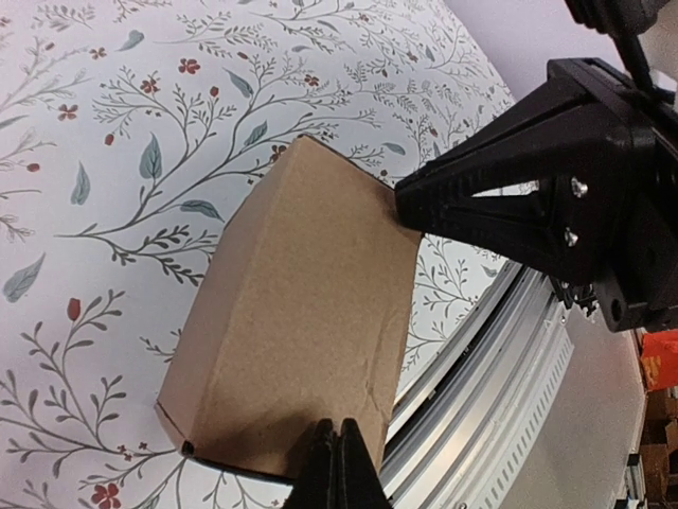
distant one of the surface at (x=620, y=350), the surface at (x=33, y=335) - the surface at (x=620, y=350)
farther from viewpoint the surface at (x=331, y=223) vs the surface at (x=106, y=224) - the surface at (x=106, y=224)
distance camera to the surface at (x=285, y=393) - 93 mm
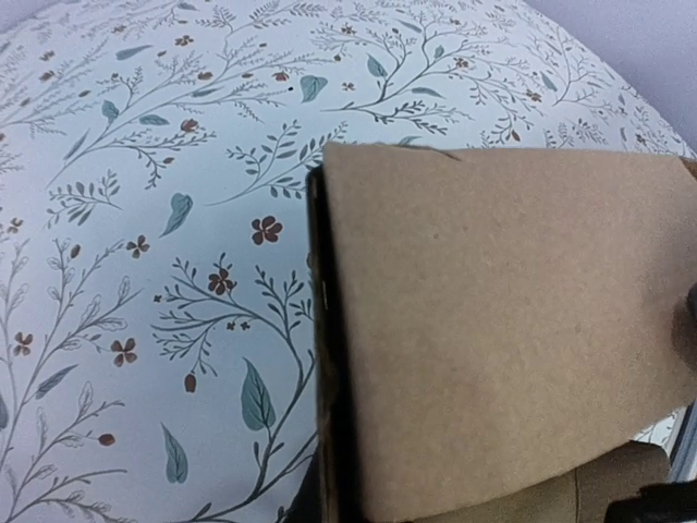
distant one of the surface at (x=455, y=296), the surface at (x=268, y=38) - the surface at (x=268, y=38)
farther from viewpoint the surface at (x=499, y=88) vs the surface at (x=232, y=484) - the surface at (x=499, y=88)
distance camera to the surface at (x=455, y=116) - 256 mm
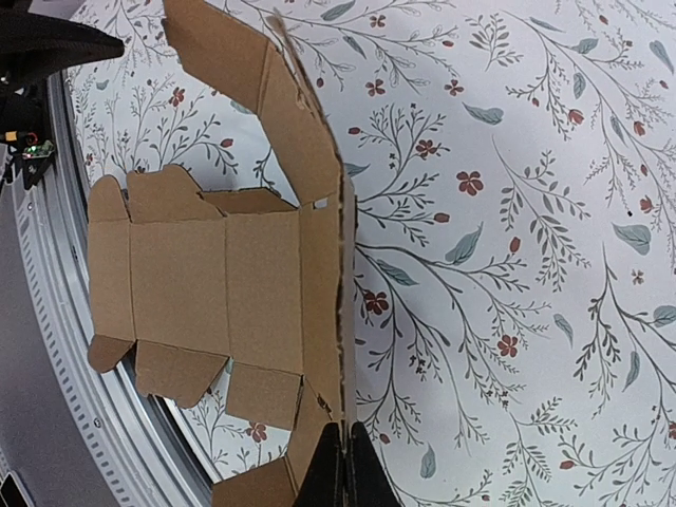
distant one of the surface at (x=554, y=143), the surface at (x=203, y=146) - the surface at (x=203, y=146)
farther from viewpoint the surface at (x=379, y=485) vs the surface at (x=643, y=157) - the surface at (x=643, y=157)
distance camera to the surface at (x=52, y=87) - 355 mm
